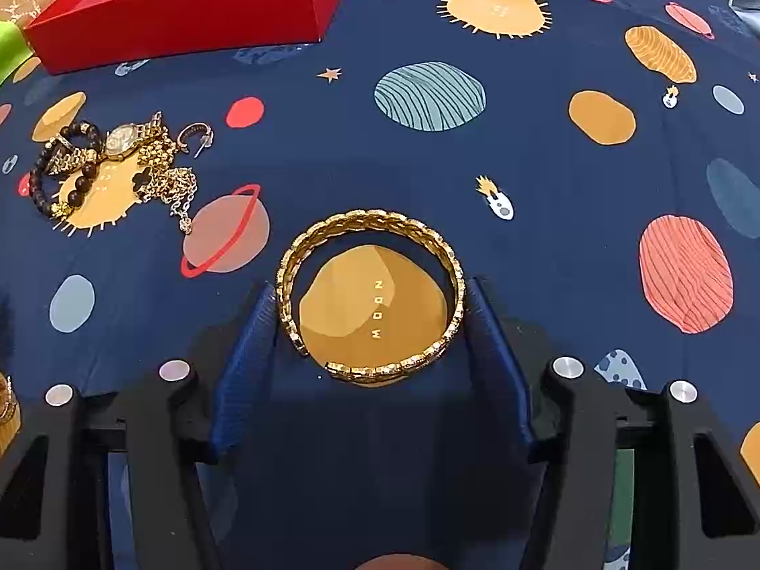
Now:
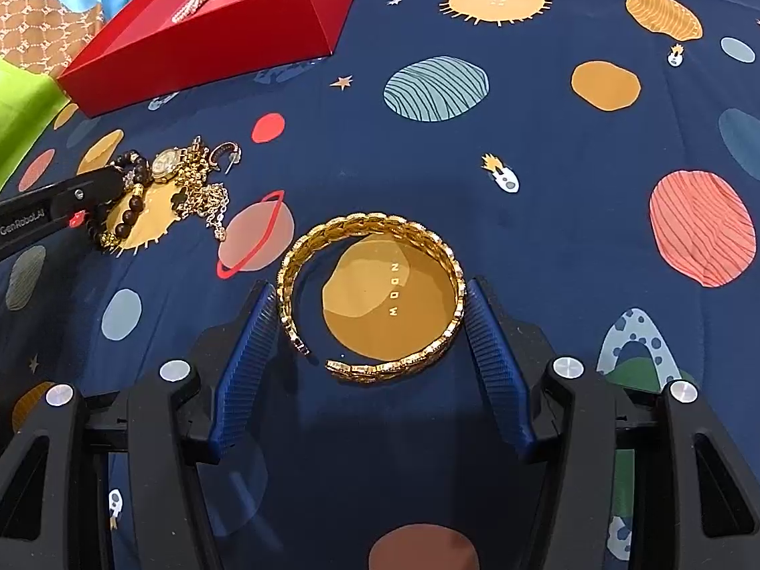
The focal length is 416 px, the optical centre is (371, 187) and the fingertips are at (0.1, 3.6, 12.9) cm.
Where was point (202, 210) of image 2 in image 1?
[167, 195]
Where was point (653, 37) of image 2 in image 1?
[650, 74]
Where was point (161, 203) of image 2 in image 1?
[120, 182]
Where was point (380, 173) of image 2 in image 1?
[367, 180]
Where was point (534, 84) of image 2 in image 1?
[531, 106]
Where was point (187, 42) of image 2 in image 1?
[166, 8]
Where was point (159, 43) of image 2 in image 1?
[135, 4]
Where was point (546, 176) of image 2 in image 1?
[541, 205]
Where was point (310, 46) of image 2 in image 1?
[298, 30]
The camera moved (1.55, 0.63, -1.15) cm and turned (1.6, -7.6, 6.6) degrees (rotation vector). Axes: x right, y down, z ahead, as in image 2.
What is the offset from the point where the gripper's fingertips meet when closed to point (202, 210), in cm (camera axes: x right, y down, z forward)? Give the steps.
Match in image 1: (167, 195)
Lens distortion: too large to triangulate
Depth ~ 18.3 cm
Right of the camera ~ -7.9 cm
Down from the camera ~ 1.1 cm
Offset = (right, down, depth) - fingertips = (-7.9, 1.1, 18.3) - (0.1, 3.6, 12.9) = (-8.0, -2.5, 5.4) cm
Would closing now pinch that exact spot? no
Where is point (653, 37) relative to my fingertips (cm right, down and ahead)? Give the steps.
Match in image 1: (650, 74)
Lens distortion: too large to triangulate
Depth ~ 17.8 cm
Right of the camera ~ 15.4 cm
Down from the camera ~ -8.2 cm
Offset = (right, down, depth) - fingertips = (15.4, -8.2, 17.8) - (0.1, 3.6, 12.9) = (15.3, -11.8, 4.9) cm
Would closing now pinch that exact spot? no
